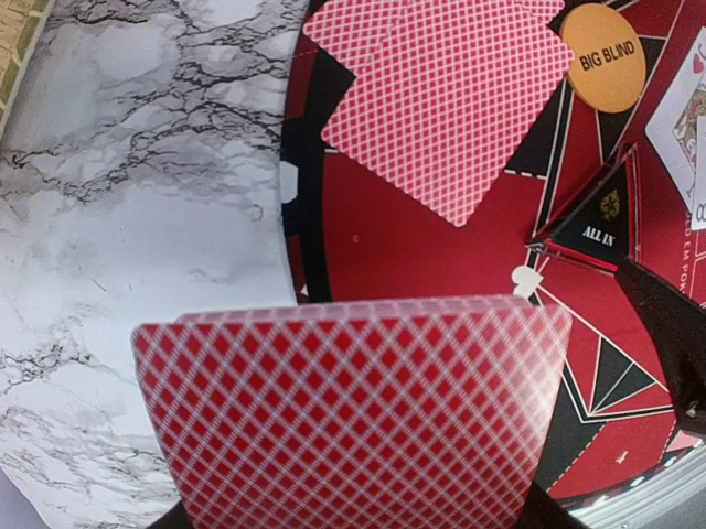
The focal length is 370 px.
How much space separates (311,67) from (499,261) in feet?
0.342

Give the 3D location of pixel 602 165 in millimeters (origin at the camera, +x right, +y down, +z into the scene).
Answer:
(106, -46, 134)

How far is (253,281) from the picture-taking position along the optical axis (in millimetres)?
143

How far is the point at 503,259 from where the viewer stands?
0.479 feet

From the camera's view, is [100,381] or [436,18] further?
[100,381]

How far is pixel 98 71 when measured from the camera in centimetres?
10.7

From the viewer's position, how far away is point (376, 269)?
0.143 m

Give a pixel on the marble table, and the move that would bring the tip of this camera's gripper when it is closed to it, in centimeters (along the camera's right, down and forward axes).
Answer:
[132,198], offset (-9.1, -8.2, 3.4)

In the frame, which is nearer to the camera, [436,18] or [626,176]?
[436,18]

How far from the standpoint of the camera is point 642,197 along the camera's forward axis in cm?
14.1

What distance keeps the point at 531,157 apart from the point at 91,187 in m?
0.179

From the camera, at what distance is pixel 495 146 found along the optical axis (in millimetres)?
128

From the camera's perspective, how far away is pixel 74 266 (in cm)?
13.4

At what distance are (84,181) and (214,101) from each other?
6.6 cm

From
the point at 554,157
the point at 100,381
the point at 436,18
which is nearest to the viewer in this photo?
the point at 436,18

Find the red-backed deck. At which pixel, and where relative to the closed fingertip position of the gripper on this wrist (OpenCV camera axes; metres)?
(353,408), offset (-0.002, -0.035, -0.044)

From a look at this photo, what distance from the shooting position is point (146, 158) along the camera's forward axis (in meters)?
0.122

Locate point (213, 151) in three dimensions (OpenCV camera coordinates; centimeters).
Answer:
(-5.4, -4.4, 12.5)

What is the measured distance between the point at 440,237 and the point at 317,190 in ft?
0.164
